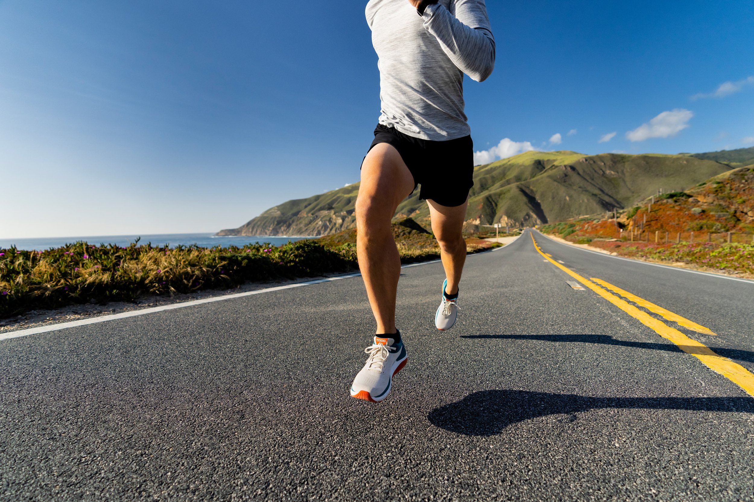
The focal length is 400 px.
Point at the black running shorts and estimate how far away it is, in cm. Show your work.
Location: (434, 164)
Endpoints: (376, 128), (470, 187)
Size in the image = √((470 − 376)² + (187 − 128)²) = 111 px
Actual size ≈ 40.7 cm
Depth = focal length × actual size / size in the image = 400 × 40.7 / 111 = 146.7 cm
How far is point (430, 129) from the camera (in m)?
1.40
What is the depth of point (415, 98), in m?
1.42
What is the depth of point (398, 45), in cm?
145.3
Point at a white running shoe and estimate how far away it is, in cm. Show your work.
Location: (379, 369)
Endpoints: (362, 399), (398, 341)
Size in the image = √((398 − 362)² + (399 − 341)²) = 68 px
Actual size ≈ 19.1 cm
Depth = focal length × actual size / size in the image = 400 × 19.1 / 68 = 112.4 cm
